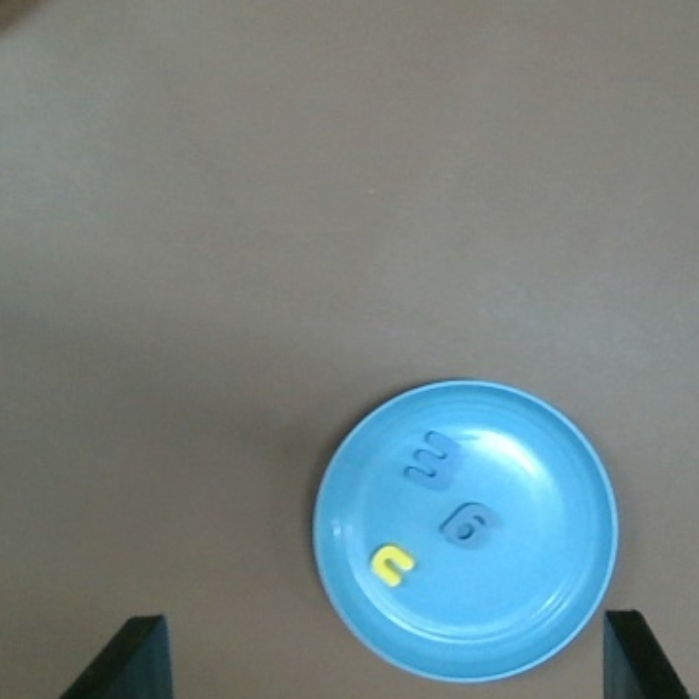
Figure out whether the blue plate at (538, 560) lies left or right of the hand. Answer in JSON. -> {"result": "right"}
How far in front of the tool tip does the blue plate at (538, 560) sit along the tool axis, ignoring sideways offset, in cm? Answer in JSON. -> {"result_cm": 32}
